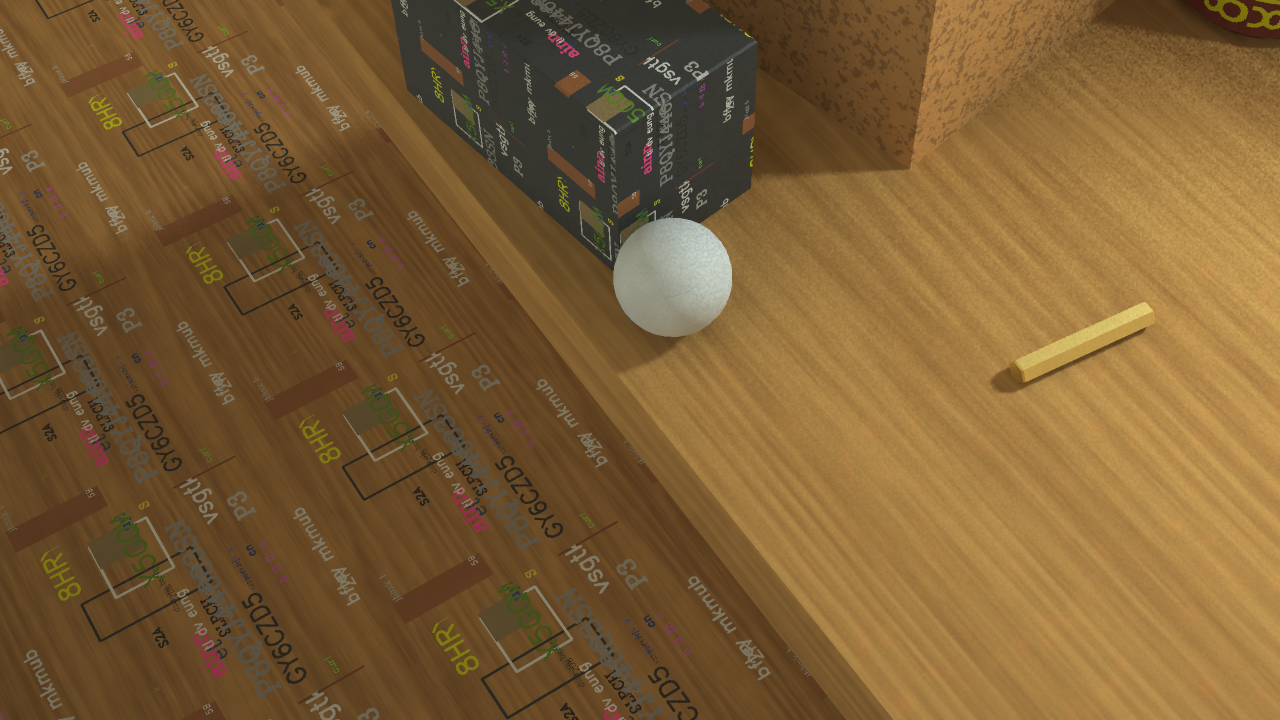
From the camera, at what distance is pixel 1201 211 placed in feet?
2.016

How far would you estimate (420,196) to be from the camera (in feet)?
5.421

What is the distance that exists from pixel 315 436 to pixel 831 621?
3.369 ft

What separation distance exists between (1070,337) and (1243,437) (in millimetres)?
63

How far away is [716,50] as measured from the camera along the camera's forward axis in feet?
1.850

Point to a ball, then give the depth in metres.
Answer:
(672, 277), 0.556 metres

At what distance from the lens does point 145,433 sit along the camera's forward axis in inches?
58.89

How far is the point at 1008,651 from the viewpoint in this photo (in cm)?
51.4

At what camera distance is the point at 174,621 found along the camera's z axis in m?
1.387

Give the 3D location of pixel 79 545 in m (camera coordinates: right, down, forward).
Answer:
(-0.466, 0.154, 1.430)

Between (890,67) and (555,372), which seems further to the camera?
(555,372)

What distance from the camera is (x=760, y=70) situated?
0.661 metres

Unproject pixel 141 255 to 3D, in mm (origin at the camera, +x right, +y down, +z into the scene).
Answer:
(-468, -98, 1616)

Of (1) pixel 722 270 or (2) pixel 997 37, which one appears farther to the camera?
(2) pixel 997 37

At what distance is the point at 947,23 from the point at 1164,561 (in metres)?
0.191

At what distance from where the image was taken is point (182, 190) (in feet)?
5.456

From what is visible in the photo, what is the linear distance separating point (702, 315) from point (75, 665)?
0.963m

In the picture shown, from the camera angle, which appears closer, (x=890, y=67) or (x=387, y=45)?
(x=890, y=67)
